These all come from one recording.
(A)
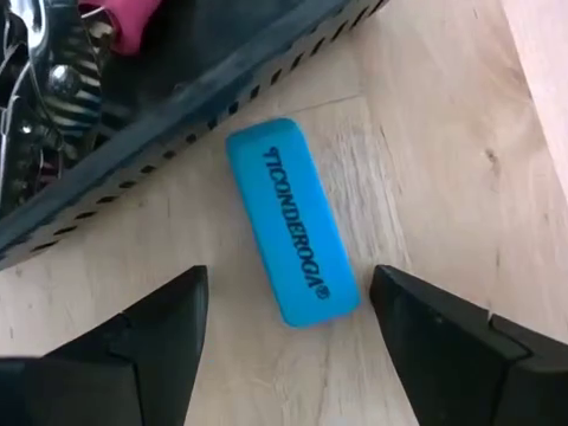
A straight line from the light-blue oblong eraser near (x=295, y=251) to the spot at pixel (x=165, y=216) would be 41 mm long.
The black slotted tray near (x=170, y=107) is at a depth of 62 mm.
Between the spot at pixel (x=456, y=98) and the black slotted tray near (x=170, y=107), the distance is 90 mm.
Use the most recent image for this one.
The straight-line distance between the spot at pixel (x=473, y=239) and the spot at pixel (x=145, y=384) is 95 mm.
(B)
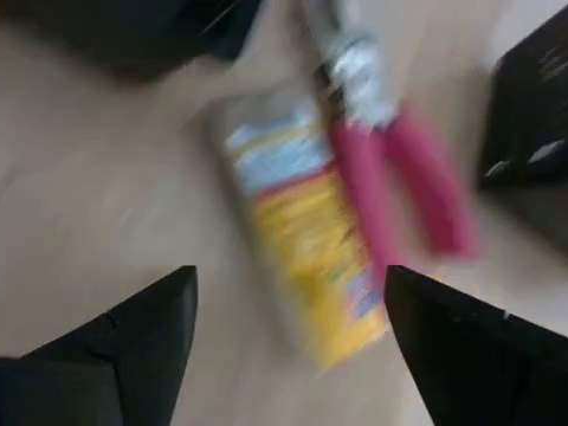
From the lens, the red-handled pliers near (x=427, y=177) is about 169 mm away.
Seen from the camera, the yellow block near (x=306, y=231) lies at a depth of 127 mm.
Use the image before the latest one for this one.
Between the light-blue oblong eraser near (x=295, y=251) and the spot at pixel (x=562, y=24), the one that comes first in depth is the light-blue oblong eraser near (x=295, y=251).
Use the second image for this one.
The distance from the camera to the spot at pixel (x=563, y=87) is 183 mm.
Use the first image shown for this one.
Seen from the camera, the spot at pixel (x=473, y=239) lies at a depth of 114 mm.
